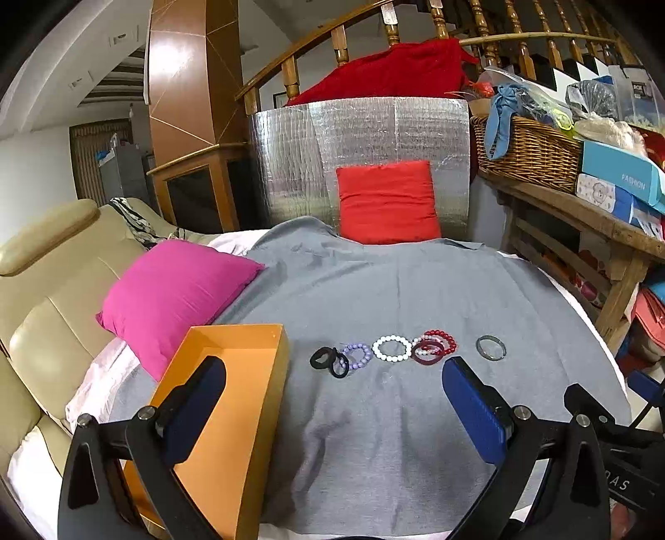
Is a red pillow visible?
Yes

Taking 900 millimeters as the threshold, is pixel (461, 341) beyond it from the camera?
No

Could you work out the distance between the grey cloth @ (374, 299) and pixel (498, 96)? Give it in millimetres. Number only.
742

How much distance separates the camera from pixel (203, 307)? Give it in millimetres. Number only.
501

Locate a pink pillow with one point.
(175, 291)

